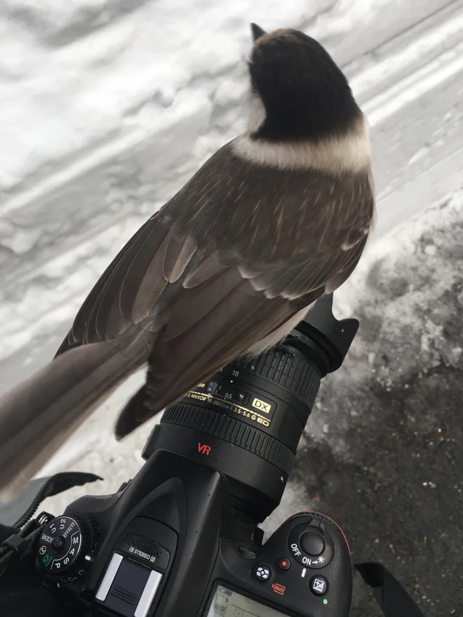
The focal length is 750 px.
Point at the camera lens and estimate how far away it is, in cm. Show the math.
Pixel: (256, 411)
Edges: (210, 466), (345, 320)
Apparent size = √((345 − 210)² + (466 − 320)²) = 199 px
Physical size ≈ 9.6 cm
Distance from the camera = focal length × physical size ÷ apparent size = 750 × 9.6 ÷ 199 = 36.2 cm
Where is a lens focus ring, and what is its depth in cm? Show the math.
Pixel: (230, 432)
Edges: (168, 407), (292, 458)
Apparent size = √((292 − 168)² + (458 − 407)²) = 134 px
Physical size ≈ 6.4 cm
Distance from the camera = focal length × physical size ÷ apparent size = 750 × 6.4 ÷ 134 = 35.8 cm
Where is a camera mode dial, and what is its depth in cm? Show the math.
Pixel: (66, 545)
Edges: (50, 573), (84, 514)
Apparent size = √((84 − 50)² + (573 − 514)²) = 68 px
Physical size ≈ 2.8 cm
Distance from the camera = focal length × physical size ÷ apparent size = 750 × 2.8 ÷ 68 = 30.9 cm
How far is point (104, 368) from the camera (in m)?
0.34
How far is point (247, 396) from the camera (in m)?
0.36
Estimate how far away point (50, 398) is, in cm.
32.2
